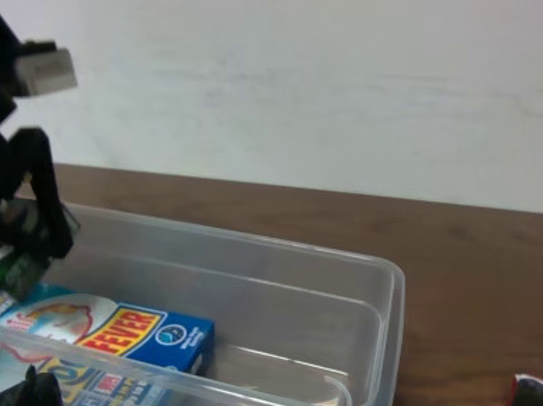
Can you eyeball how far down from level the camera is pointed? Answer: ~25°
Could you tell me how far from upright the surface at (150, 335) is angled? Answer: ~89°
